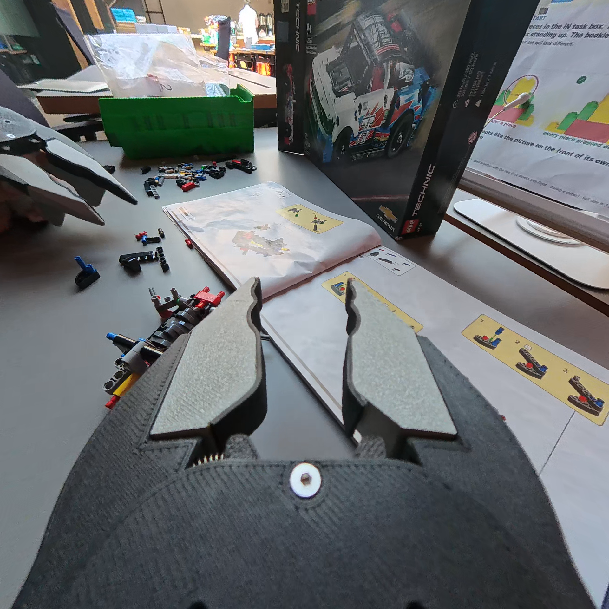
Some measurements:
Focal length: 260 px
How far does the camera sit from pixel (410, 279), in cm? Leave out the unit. 27.7
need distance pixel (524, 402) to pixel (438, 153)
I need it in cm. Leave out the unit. 24.5
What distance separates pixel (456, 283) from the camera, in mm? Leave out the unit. 281
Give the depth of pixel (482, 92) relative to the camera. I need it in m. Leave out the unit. 0.240
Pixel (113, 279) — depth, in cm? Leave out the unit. 27.3
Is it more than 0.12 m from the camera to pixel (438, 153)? yes
